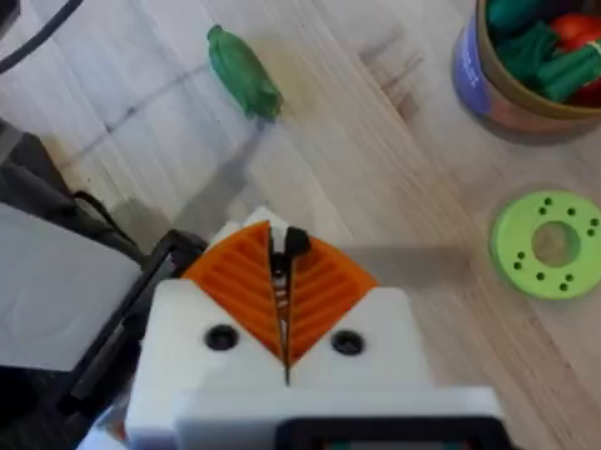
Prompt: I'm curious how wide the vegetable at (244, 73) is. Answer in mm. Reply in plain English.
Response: 36 millimetres

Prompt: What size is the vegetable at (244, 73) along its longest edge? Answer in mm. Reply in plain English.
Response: My estimate is 94 millimetres.

